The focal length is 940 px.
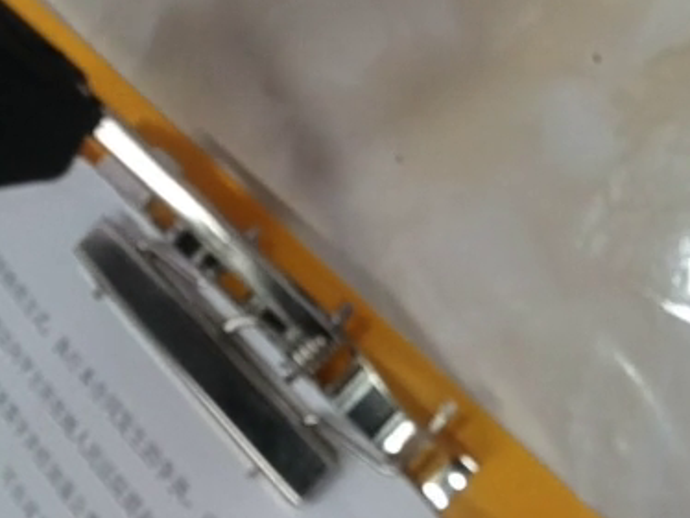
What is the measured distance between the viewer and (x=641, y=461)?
0.135m

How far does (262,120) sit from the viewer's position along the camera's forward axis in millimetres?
175

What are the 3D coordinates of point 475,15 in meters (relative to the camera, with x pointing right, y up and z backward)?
(0.023, 0.043, -0.162)

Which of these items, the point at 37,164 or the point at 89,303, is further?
the point at 89,303

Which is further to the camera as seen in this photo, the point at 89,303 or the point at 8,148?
the point at 89,303

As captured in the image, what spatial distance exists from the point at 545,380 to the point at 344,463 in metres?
0.034

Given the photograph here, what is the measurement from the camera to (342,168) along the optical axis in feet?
0.545

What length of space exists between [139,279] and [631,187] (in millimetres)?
87

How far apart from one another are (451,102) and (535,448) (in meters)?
0.060

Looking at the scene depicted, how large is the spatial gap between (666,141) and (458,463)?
6.0cm

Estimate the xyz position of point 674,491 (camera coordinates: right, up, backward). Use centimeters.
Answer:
(4.8, -3.4, -13.2)

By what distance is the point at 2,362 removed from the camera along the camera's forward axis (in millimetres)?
182

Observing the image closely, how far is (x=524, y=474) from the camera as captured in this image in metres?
0.137

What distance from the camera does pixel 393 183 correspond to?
0.529 feet

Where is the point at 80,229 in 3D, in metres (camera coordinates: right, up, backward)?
(-0.052, 0.006, -0.182)

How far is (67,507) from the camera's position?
0.547 feet

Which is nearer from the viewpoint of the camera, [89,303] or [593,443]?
[593,443]

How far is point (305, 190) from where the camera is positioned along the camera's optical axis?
0.551 ft

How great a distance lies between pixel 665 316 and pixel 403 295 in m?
0.043

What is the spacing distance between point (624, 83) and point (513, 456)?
6.2cm

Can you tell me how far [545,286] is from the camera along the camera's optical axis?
146mm
